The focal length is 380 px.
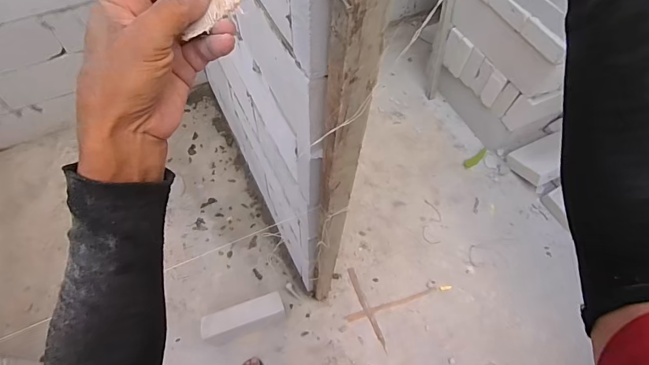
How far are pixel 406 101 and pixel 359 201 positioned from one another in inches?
29.04

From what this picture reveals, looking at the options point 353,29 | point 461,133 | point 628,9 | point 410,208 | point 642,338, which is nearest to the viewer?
point 628,9

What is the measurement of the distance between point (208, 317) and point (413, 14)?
1.941 m

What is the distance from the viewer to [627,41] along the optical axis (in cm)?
23.1

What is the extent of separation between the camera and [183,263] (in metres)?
1.496

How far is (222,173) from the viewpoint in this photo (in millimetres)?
1728

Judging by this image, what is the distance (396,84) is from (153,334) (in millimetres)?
1988

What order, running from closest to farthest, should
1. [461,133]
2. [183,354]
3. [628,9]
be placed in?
[628,9] < [183,354] < [461,133]

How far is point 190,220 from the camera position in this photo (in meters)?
1.636

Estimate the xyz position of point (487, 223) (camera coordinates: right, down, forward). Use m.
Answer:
(0.726, 0.181, 1.740)

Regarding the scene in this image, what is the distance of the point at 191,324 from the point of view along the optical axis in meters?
1.425

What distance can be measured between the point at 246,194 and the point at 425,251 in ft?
2.684

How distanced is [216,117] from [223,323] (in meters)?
1.017

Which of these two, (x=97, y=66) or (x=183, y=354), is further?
(x=183, y=354)

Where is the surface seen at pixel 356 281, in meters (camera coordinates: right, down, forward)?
(0.129, 0.399, 1.560)

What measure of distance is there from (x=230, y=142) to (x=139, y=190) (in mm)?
1602

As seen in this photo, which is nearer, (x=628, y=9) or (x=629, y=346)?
(x=628, y=9)

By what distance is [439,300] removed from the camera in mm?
1533

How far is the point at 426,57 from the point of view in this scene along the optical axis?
220.0 cm

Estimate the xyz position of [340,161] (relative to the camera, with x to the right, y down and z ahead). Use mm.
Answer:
(26, -35, 638)

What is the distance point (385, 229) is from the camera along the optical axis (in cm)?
169.1

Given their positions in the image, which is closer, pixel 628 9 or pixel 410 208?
pixel 628 9

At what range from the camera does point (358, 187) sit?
1750mm
